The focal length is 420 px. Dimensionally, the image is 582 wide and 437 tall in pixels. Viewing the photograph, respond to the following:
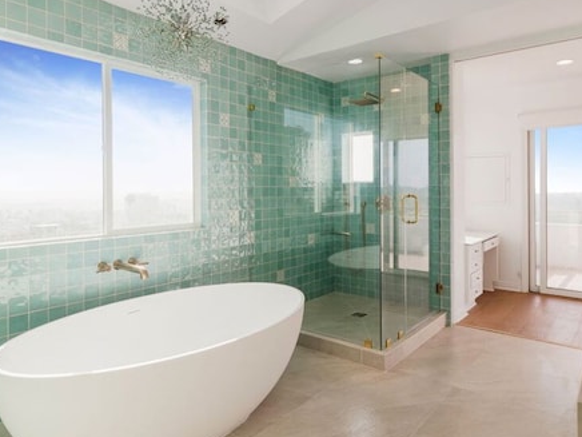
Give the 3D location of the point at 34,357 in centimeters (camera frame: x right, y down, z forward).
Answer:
(-127, 68, 211)

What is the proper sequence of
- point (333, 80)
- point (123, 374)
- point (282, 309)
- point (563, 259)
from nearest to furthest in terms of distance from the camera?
point (123, 374), point (282, 309), point (333, 80), point (563, 259)

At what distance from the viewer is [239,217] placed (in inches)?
143

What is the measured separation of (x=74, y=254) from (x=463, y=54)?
3.43 metres

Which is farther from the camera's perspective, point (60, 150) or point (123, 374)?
point (60, 150)

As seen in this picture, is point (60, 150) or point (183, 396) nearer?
point (183, 396)

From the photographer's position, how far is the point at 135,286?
291 cm

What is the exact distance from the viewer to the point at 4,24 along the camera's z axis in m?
2.26

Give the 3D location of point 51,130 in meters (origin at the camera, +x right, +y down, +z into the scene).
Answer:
(-1.50, -0.56, 2.60)

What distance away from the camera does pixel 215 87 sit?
3.37 m

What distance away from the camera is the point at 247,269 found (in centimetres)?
372

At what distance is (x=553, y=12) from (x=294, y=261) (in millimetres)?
2782

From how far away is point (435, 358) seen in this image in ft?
10.6

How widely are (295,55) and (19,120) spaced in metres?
2.26

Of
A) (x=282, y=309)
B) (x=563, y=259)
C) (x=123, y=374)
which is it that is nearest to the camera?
(x=123, y=374)

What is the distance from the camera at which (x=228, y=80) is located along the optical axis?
3465 millimetres

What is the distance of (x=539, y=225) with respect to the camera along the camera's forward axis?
198 inches

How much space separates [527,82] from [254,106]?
10.6 feet

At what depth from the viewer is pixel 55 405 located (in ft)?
5.41

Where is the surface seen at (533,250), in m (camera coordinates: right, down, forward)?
(2.90, 0.37, 5.08)

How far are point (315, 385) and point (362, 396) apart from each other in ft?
1.05

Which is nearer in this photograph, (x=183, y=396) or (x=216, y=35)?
(x=183, y=396)

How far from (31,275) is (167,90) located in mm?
1623
